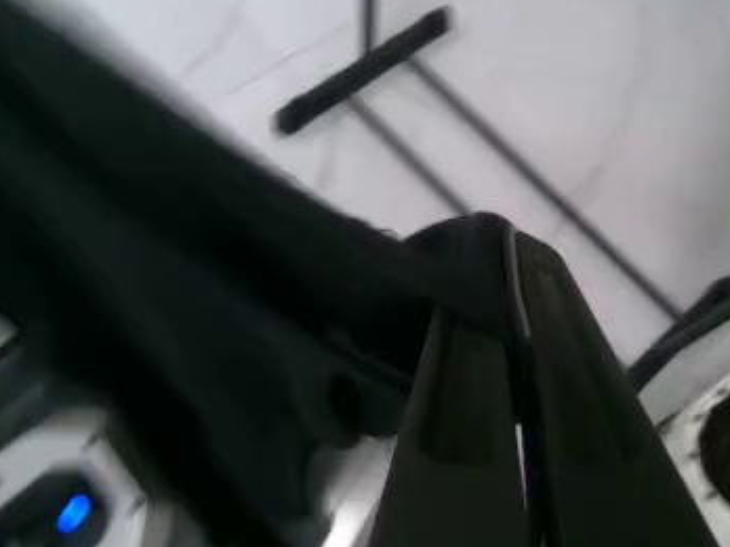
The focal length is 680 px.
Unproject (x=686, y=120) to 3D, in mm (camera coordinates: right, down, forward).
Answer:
(610, -290, 1231)

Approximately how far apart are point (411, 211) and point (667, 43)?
651mm

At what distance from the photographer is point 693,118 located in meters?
1.234

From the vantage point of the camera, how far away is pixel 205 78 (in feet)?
4.027

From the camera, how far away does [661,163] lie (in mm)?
1196

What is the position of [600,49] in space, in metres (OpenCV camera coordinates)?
(0.460, -0.437, 1.286)

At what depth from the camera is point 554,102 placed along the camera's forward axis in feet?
4.063

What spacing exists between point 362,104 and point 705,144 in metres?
0.642

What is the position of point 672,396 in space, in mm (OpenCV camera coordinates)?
(487, 196, 1034)

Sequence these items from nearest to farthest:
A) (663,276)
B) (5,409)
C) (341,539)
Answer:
(5,409), (341,539), (663,276)

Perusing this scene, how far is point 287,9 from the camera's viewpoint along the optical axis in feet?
4.243

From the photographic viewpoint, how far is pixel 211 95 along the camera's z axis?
1217 mm

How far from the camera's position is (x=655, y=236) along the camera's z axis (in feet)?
3.743

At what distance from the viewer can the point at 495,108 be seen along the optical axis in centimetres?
122.8

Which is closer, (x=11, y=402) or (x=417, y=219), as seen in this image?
(x=11, y=402)

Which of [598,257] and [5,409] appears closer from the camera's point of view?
[5,409]

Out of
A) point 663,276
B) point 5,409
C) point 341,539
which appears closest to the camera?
point 5,409

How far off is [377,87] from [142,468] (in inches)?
34.67

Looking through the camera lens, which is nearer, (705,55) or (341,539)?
(341,539)

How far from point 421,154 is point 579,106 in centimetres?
32.1

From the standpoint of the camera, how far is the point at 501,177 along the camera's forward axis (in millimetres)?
1175

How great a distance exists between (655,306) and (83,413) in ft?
2.928

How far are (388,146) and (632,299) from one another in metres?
0.491
